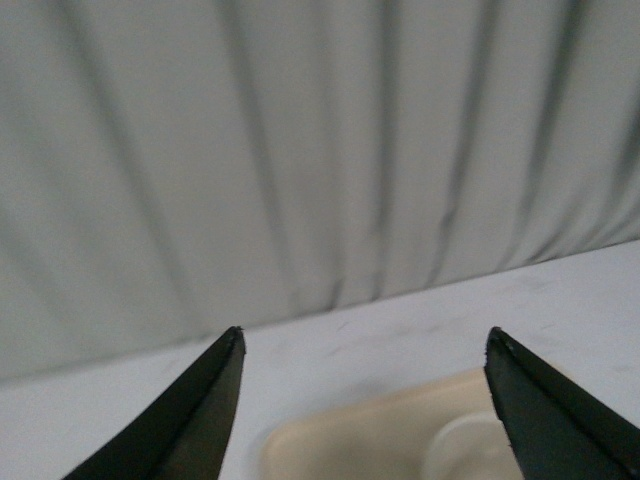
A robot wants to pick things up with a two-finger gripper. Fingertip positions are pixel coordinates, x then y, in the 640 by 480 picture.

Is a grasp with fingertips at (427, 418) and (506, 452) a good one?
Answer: Yes

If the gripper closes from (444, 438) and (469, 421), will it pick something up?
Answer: No

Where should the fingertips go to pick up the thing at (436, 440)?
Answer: [[450, 415], [465, 445]]

